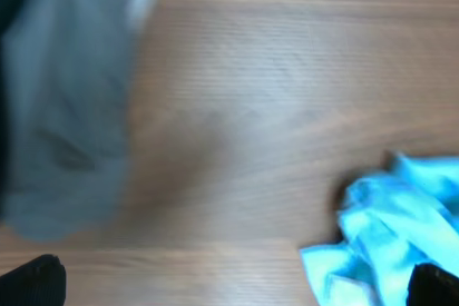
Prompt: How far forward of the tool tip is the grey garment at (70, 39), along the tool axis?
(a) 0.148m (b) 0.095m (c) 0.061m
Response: a

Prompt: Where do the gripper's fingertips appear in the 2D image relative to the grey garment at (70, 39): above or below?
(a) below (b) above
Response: a

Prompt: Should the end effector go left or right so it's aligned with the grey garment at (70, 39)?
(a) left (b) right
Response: a

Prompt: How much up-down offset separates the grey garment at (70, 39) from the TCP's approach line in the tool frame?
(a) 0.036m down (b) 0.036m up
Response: b

